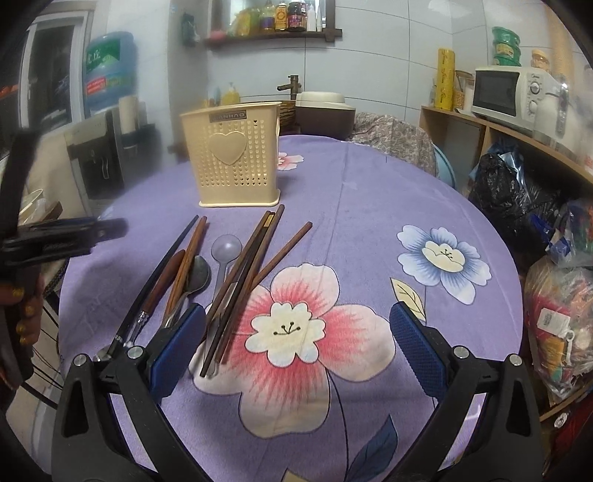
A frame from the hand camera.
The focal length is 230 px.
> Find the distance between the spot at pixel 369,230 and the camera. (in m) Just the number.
0.298
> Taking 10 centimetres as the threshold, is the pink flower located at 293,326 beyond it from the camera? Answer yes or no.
Yes.
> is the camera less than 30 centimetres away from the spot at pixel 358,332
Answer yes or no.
Yes.
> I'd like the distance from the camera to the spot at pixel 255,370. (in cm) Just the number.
14.9
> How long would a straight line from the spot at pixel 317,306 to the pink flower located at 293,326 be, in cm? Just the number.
3.1
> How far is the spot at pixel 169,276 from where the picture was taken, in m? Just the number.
0.217
